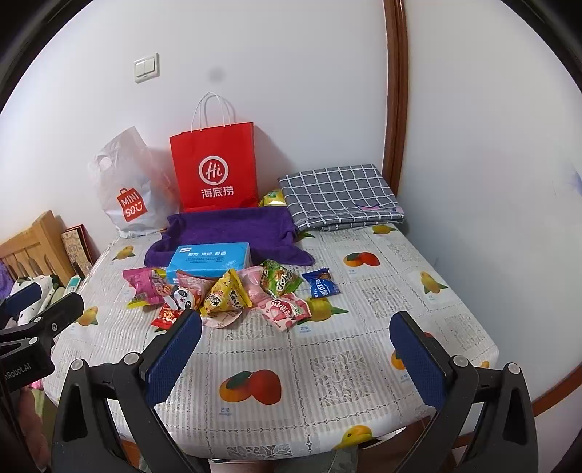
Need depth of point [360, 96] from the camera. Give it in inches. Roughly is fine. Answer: 23 in or so.
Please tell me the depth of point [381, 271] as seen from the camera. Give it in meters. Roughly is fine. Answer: Approximately 0.44 m.
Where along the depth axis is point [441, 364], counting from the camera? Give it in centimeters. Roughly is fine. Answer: Its depth is about 6 cm.
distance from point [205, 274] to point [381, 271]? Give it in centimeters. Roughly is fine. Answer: Around 34 cm.
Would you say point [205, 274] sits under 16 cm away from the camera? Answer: no
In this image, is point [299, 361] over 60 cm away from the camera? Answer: no
